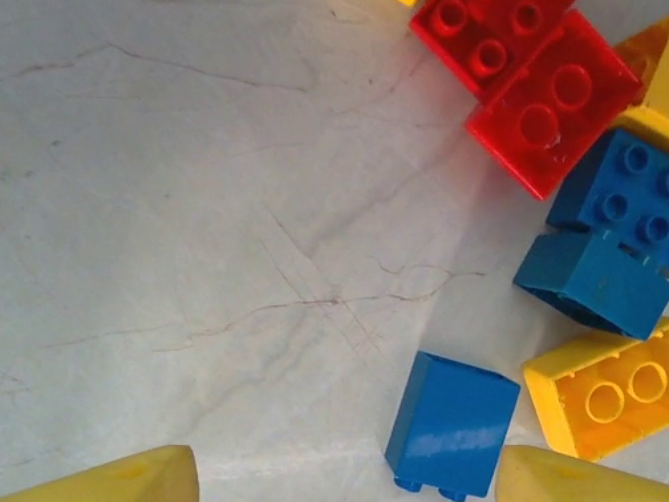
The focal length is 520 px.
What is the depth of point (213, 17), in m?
0.158
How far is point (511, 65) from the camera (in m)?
0.152
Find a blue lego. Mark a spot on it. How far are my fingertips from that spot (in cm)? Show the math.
Where the fingertips would meet: at (347, 473), depth ≈ 9.3 cm
Blue lego: at (453, 424), depth ≈ 16.2 cm
Forward = object depth - fingertip depth = 16.2 - 9.3 = 6.9 cm
Right of the fingertips ≈ 3.4 cm
Down from the fingertips ≈ 1.1 cm
Distance = √(forward² + right² + down²) = √(6.9² + 3.4² + 1.1²) = 7.8 cm
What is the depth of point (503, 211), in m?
0.176
